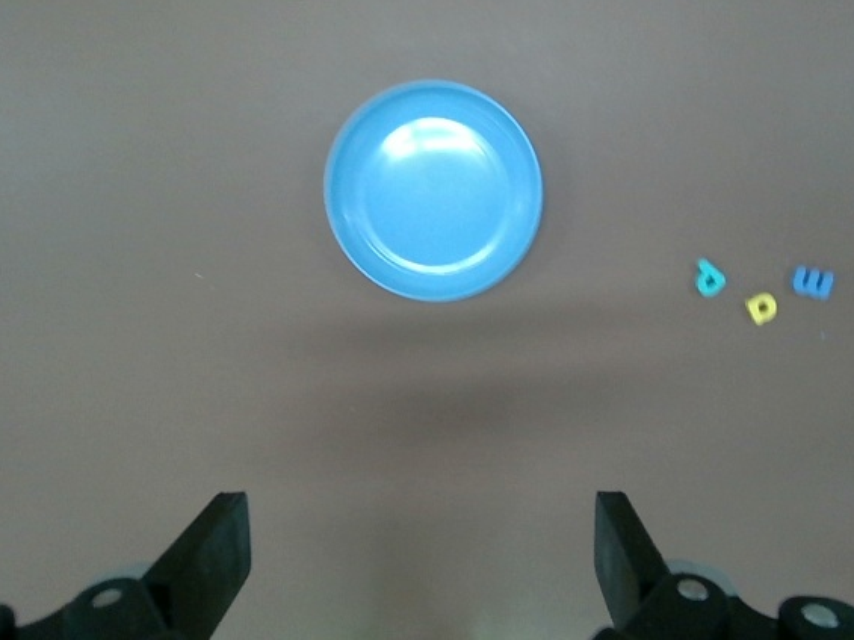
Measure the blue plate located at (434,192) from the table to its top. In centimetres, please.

2.2 cm

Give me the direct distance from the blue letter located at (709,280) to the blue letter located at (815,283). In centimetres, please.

10.1 cm

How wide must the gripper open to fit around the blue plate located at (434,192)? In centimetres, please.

20.1 cm

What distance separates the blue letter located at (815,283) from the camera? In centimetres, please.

55.7 cm

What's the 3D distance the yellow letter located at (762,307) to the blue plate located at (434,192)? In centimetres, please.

33.5 cm

